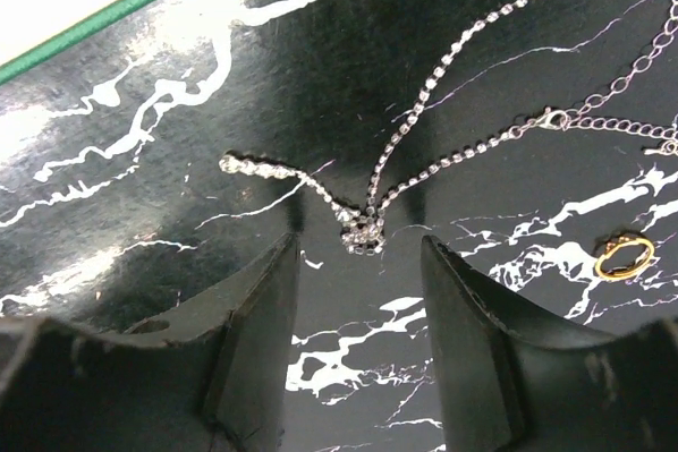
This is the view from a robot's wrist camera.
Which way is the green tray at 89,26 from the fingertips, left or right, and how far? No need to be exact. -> 6 centimeters to the left
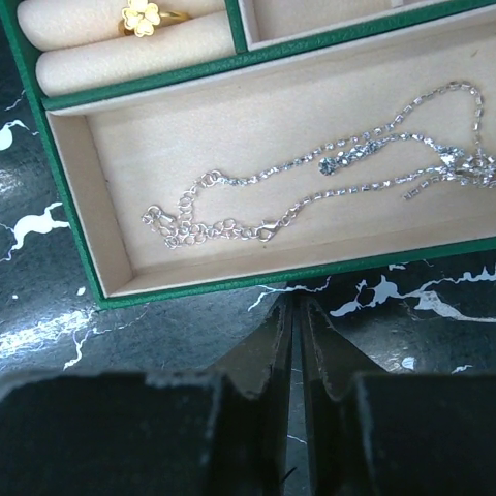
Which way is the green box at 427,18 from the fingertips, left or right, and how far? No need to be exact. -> 4 centimeters to the right
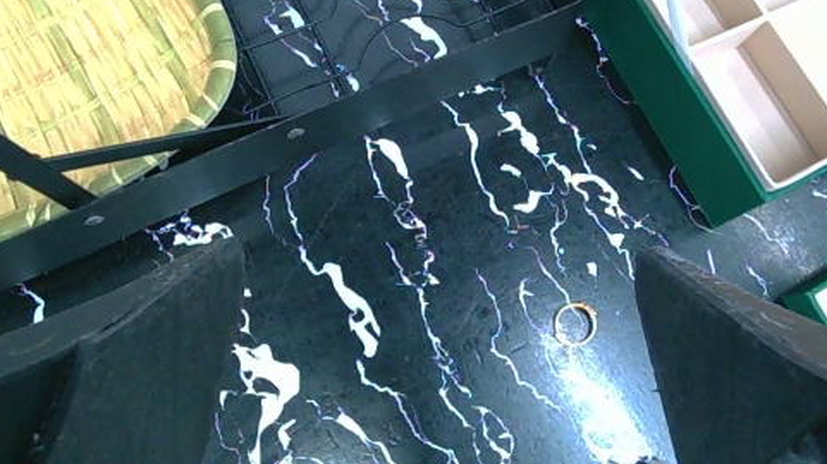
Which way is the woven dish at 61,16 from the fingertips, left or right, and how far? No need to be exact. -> 20 centimeters to the left
